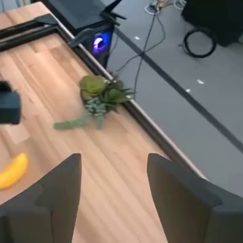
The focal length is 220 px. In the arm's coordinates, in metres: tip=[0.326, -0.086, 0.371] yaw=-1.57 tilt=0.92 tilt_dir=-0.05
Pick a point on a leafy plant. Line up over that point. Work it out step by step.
Leafy plant: pixel (100, 91)
Spot straight below the gripper: (89, 234)
Offset right in the image ≈ 0.017 m
Offset up in the image ≈ 0.300 m
Image right, in the arm's axes = (cos(yaw), sin(yaw)) = (cos(-1.57), sin(-1.57)) = (0.001, -1.000)
Image up, in the arm's axes = (-sin(yaw), cos(yaw)) = (1.000, 0.001)
Move = offset right × image right + offset up × image up = 0.017 × (0.001, -1.000) + 0.300 × (1.000, 0.001) = (0.300, -0.017) m
Goal = tip + move = (0.326, -0.086) + (0.300, -0.017) = (0.626, -0.103) m
Distance to move = √(0.300² + (-0.017)²) = 0.300 m
Lined up before moving (within 0.02 m)? 0.300 ≥ 0.02, so no
